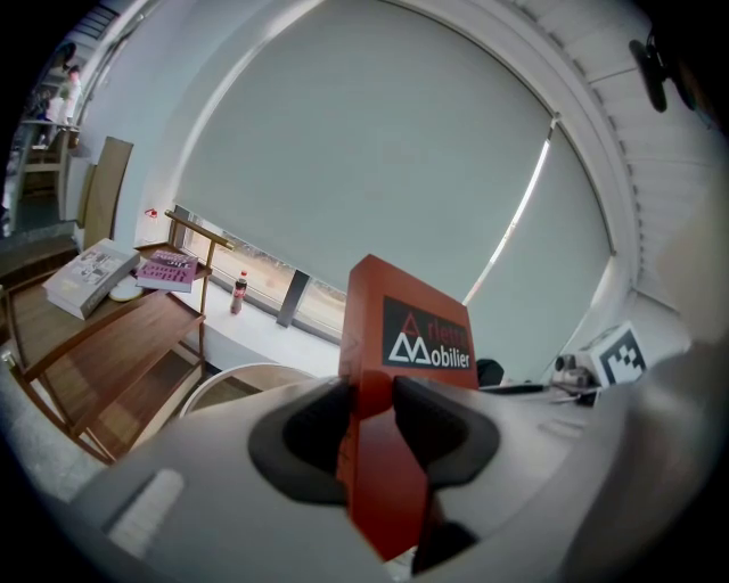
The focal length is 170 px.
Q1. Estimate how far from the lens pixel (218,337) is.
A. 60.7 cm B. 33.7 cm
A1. A. 60.7 cm

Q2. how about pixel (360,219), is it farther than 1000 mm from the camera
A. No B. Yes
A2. A. No

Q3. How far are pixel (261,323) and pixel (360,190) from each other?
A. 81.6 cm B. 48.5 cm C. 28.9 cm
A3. A. 81.6 cm

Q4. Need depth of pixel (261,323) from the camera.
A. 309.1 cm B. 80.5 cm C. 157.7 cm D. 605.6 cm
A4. B. 80.5 cm

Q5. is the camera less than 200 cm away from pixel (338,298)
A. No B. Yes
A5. B. Yes

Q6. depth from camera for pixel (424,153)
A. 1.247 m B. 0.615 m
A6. B. 0.615 m

